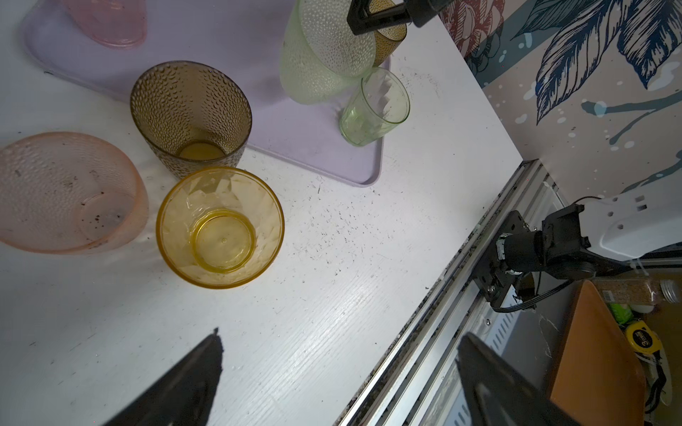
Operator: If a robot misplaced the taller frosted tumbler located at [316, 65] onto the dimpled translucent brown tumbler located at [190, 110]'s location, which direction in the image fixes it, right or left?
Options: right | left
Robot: right
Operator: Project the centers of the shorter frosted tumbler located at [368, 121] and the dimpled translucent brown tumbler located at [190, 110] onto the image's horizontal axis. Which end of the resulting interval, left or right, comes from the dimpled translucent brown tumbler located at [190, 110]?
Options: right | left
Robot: left
